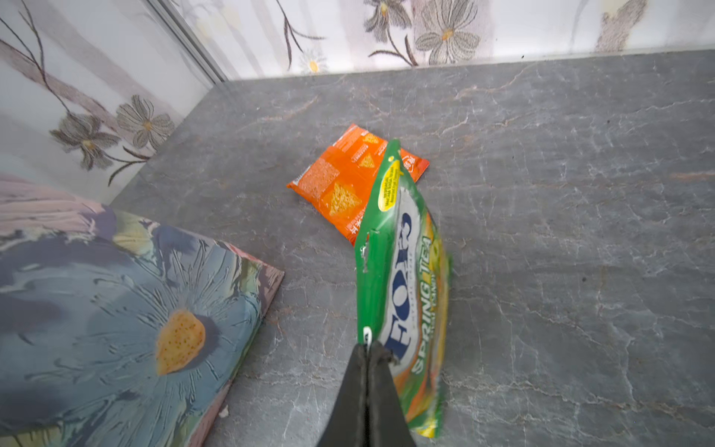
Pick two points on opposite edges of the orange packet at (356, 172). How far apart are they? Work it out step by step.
Actual span ≈ 12.0 cm
Edges: (321, 213), (385, 140)
Span in pixels = √((385 − 321)² + (213 − 140)²) = 97 px
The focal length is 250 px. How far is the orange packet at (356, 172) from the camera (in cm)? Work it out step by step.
Depth = focal length × actual span / span in pixels = 250 × 12.0 / 97 = 30.9 cm
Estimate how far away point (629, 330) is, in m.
0.186
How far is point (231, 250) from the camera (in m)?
0.238
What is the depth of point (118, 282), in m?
0.138
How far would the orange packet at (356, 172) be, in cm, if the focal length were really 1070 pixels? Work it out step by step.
Depth = focal length × actual span / span in pixels = 1070 × 12.0 / 97 = 132.4 cm
